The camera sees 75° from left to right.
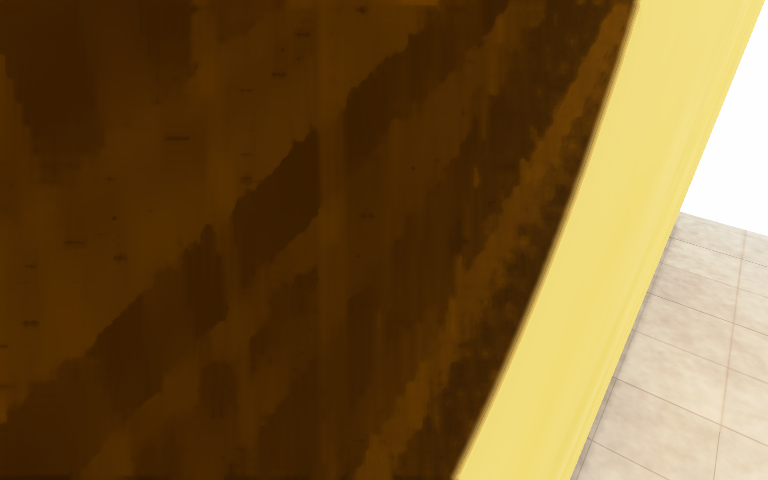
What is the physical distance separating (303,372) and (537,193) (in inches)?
9.10

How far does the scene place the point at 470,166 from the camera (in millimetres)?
223

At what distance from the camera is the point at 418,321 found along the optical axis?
234 millimetres

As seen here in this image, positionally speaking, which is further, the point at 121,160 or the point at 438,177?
the point at 438,177

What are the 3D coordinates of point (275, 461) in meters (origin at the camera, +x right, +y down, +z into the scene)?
(-0.036, 0.074, 0.168)

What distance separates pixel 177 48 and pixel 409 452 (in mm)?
265

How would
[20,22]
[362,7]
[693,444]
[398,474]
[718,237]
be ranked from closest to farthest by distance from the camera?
1. [20,22]
2. [362,7]
3. [398,474]
4. [693,444]
5. [718,237]

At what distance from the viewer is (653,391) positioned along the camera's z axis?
6.970 ft

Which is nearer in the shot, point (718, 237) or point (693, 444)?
point (693, 444)

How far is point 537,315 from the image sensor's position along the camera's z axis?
0.82 inches

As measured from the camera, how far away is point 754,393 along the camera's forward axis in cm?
215.0

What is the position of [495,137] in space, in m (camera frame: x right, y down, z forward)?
(0.053, -0.049, 0.237)

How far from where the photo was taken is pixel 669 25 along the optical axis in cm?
2.4

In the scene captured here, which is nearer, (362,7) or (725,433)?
(362,7)

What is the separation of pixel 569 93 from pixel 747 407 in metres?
2.381

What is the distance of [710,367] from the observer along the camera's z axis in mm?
2274

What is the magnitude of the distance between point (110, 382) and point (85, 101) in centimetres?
5.6

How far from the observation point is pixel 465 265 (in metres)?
0.264

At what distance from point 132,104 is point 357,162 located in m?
0.072

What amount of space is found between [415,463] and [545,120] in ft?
0.739

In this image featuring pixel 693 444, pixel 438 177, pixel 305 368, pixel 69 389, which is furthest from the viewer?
pixel 693 444

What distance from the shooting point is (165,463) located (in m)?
0.123

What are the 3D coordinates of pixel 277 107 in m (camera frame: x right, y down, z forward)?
(-0.024, -0.030, 0.114)
